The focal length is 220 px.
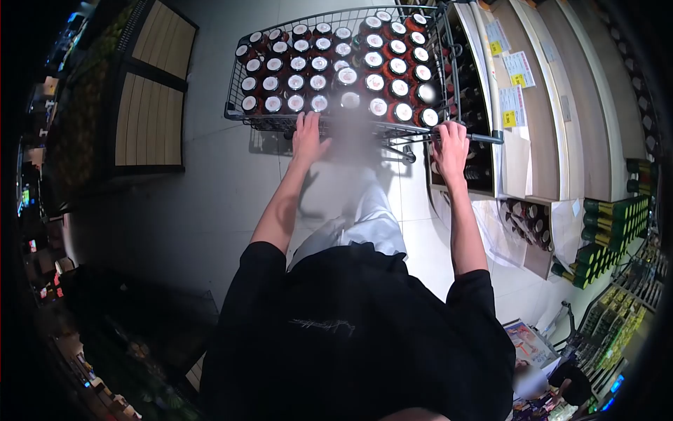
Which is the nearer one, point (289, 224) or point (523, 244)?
point (289, 224)

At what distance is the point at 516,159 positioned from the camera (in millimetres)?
578

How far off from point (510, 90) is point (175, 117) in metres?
2.231

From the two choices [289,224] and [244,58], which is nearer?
[289,224]

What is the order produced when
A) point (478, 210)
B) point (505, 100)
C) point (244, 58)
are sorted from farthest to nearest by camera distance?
point (478, 210) > point (244, 58) > point (505, 100)

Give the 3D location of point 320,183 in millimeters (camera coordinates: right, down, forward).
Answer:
(-160, -142, 1447)

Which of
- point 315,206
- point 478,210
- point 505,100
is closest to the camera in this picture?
point 505,100

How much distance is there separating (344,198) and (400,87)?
86.9 centimetres

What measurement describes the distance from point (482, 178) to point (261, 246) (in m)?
0.795

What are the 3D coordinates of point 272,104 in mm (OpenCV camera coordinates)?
(-223, -311, 593)

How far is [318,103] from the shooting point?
24.64 inches

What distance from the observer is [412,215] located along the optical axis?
1449 mm

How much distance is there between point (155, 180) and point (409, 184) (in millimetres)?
2349

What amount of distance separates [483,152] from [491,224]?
13.41 inches

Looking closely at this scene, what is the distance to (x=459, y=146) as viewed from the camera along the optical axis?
43.8 cm

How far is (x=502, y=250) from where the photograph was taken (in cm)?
81.2

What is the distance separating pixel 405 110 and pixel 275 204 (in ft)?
1.356

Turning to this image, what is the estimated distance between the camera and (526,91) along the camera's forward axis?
0.483m

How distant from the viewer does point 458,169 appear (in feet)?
1.461

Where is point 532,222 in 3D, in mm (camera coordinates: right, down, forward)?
(714, 67, 584)

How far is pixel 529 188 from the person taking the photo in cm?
57.6

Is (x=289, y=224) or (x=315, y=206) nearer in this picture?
(x=289, y=224)

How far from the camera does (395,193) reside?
1.442 meters
